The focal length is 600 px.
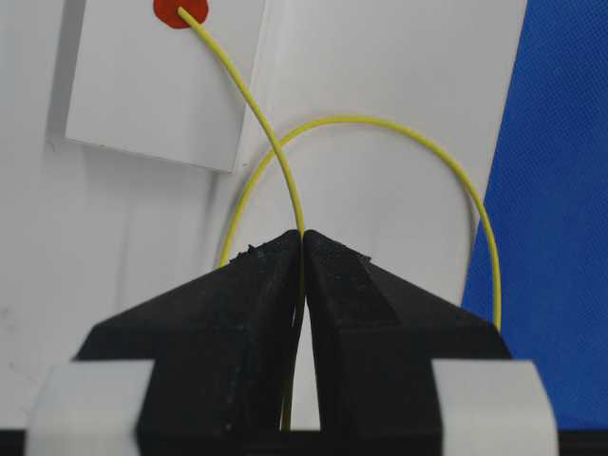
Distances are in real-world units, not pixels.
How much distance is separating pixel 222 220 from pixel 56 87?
74 mm

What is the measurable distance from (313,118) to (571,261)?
4.41 inches

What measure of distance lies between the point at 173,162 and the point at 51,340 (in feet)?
0.26

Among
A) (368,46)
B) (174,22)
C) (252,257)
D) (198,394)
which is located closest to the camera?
(198,394)

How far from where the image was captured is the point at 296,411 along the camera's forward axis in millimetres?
237

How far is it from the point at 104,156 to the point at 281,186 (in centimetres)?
6.4

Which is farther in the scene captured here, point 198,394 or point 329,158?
point 329,158

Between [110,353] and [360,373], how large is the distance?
0.097 ft

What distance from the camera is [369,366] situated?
71mm

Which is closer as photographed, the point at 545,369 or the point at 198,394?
the point at 198,394

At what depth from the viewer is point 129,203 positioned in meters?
0.21

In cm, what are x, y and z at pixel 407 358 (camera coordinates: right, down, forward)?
(1.3, 1.6, 7.2)

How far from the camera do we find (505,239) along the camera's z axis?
0.23m

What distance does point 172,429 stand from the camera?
0.201ft

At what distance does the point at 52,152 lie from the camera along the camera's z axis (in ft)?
0.69

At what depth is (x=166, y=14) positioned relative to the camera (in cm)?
18.9

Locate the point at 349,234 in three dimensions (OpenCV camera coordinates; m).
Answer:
(0.020, 0.004, 0.223)

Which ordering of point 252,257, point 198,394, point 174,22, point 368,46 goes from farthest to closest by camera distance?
point 368,46, point 174,22, point 252,257, point 198,394

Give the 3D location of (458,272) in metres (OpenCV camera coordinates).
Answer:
(0.062, 0.018, 0.229)

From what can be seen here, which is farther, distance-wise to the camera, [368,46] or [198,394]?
[368,46]

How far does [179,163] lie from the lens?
21.4 centimetres

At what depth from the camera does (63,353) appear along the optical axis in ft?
0.72

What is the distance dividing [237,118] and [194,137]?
15 mm
